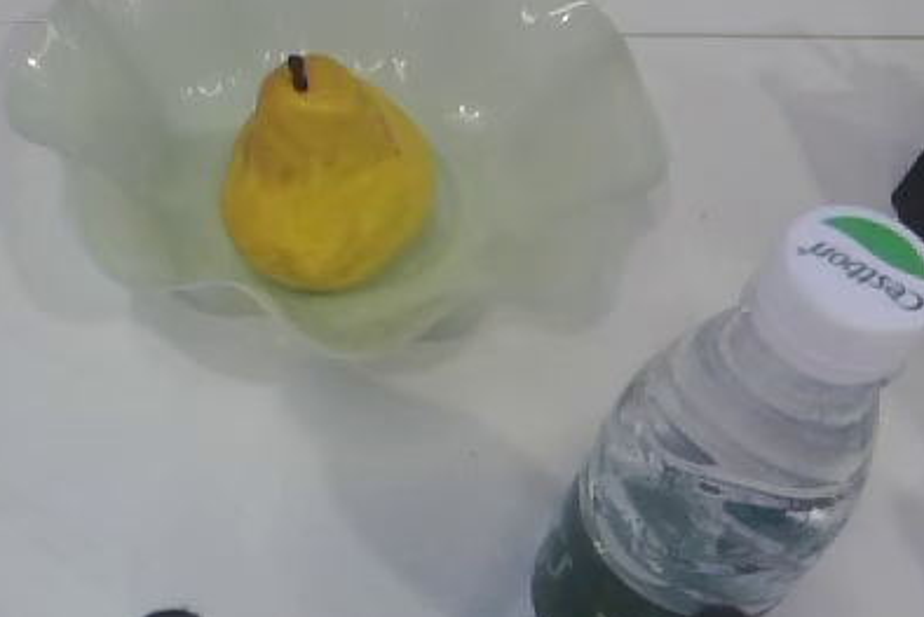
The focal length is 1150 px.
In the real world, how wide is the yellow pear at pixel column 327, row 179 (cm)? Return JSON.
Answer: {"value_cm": 7.2}
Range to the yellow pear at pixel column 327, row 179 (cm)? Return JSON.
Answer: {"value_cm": 36.1}
